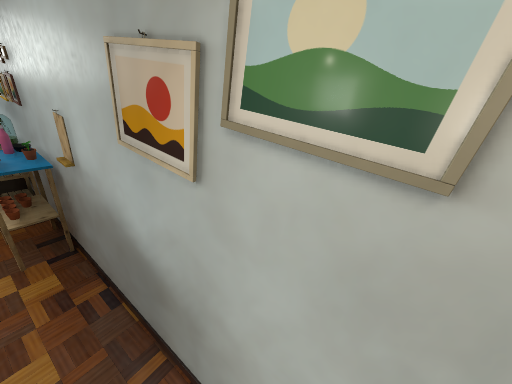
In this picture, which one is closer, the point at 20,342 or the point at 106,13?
the point at 106,13

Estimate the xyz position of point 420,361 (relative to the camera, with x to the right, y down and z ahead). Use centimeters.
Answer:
(35.5, 36.6, 45.6)

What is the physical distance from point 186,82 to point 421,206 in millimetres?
638

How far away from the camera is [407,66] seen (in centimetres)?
32.5

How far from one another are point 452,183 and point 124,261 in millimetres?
1673

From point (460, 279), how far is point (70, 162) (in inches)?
76.65

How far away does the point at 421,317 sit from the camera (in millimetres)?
429

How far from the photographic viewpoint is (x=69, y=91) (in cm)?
112.8

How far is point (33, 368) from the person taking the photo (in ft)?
4.066

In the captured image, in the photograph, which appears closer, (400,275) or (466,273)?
(466,273)

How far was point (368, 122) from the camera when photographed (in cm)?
37.6

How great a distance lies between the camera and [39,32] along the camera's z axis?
1.133 m

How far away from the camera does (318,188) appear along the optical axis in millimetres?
477

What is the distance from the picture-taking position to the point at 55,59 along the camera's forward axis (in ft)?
3.653

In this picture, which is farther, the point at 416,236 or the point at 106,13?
the point at 106,13

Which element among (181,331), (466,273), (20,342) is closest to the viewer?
(466,273)

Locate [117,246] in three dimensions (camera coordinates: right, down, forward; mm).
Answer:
(-920, 362, 1405)

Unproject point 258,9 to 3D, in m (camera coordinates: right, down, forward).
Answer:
(0.005, -0.371, 0.429)

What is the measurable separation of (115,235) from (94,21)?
1.124 meters

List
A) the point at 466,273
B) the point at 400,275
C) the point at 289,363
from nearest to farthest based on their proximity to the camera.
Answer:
1. the point at 466,273
2. the point at 400,275
3. the point at 289,363

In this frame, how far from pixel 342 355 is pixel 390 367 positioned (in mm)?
115

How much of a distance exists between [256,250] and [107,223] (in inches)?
48.19

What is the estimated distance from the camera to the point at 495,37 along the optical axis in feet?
0.885
